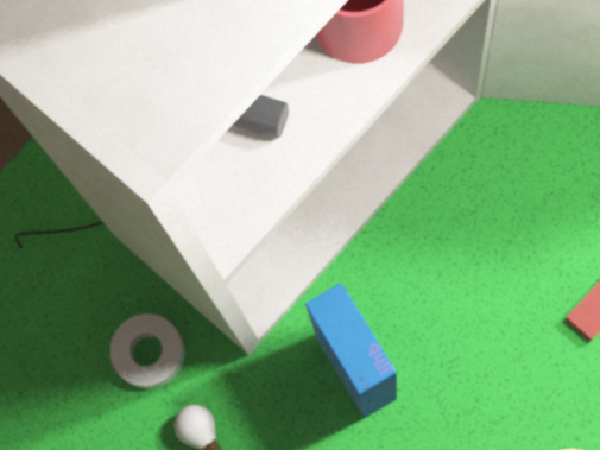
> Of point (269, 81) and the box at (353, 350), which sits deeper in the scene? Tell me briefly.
The box at (353, 350) sits farther back.
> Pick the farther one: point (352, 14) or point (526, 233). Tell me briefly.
It's point (526, 233).
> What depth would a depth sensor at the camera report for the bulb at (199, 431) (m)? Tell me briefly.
About 1.24 m from the camera.
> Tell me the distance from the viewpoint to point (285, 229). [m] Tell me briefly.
The depth is 1.30 m.
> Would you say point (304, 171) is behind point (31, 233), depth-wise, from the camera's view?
Nope
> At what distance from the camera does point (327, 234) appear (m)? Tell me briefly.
Around 1.29 m.
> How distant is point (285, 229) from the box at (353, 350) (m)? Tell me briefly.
They're about 0.22 m apart.
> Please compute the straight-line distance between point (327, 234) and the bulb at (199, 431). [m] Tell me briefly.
About 0.22 m apart.
